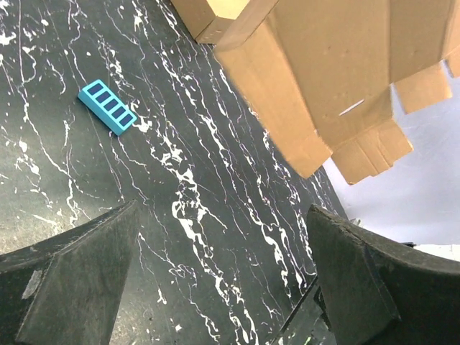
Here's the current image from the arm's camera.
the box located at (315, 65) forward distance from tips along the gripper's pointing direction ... 16.2 centimetres
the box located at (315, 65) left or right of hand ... Right
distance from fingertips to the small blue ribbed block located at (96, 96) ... 22.0 centimetres
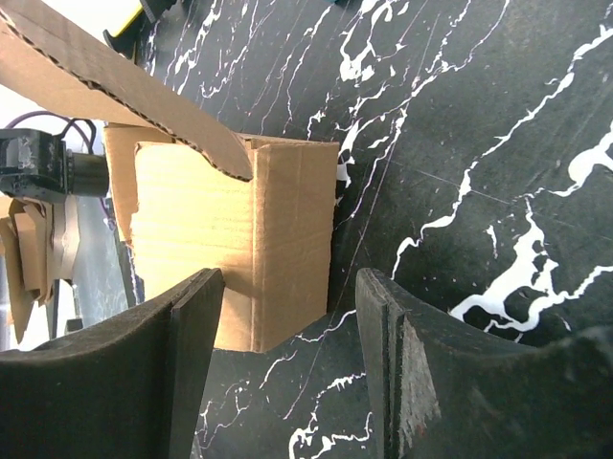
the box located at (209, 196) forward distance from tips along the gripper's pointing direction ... 2.5 centimetres
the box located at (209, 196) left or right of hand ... Left
